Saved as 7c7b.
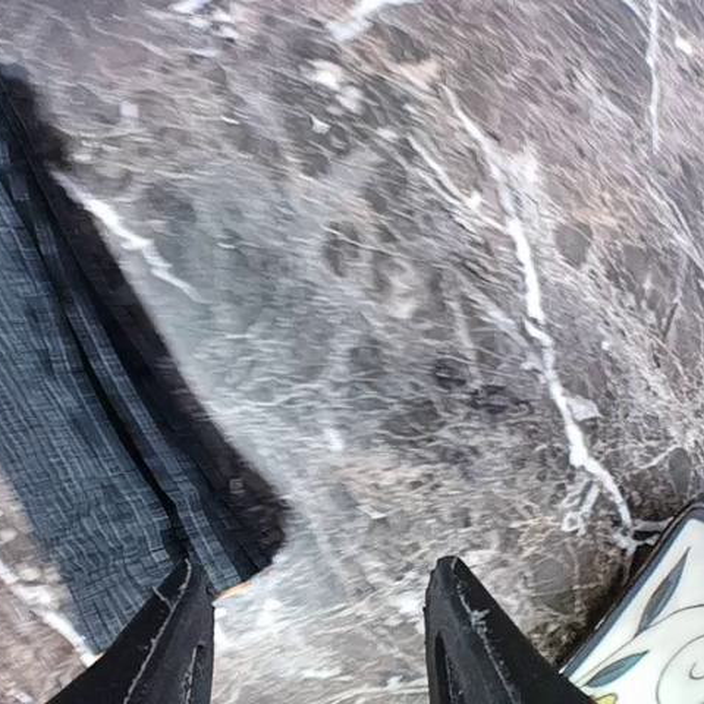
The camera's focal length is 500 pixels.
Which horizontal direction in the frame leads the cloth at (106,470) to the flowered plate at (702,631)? Right.
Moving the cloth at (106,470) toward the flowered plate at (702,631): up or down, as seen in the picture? Down.
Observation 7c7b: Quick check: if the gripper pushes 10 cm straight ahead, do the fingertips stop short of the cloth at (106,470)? No.
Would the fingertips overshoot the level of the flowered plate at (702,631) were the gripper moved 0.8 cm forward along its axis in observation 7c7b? No.
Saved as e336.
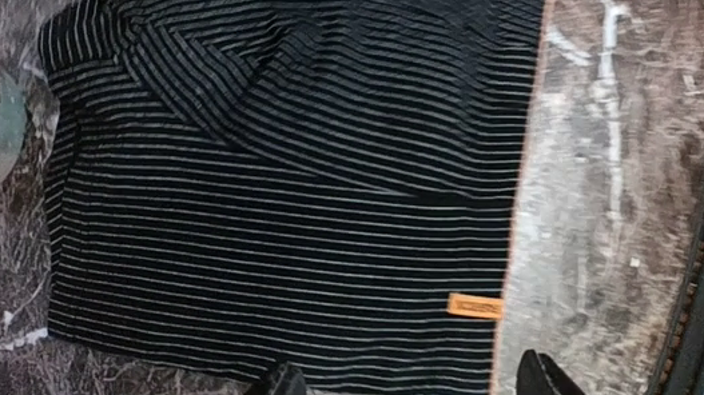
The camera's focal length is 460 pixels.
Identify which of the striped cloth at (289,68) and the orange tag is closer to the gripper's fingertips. The orange tag.
